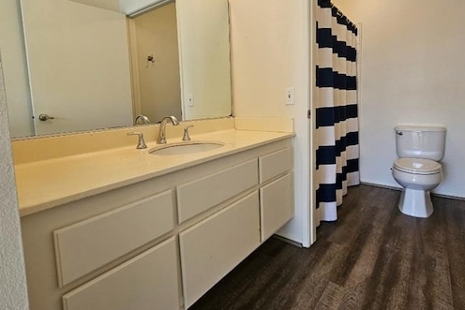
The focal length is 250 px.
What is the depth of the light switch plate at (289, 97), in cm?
168.5
